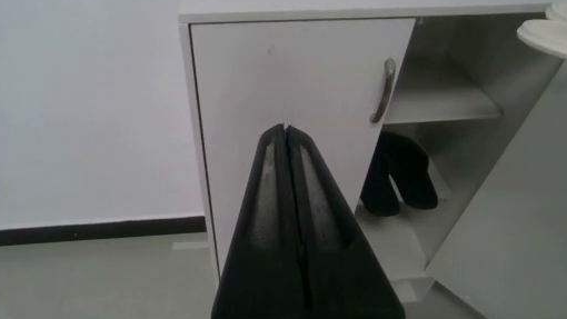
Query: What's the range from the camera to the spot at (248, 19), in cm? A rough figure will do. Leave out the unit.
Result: 36
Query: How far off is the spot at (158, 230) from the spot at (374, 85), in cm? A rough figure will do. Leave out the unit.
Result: 83
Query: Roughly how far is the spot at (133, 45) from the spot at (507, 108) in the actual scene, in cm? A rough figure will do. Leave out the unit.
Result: 68
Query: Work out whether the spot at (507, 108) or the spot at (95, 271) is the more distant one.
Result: spot at (95, 271)
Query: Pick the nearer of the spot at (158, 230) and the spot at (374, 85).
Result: spot at (374, 85)
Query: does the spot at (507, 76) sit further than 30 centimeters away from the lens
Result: yes
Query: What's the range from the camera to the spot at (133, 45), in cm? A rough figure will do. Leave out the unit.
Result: 66
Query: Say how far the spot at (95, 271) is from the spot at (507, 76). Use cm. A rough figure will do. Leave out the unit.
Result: 108
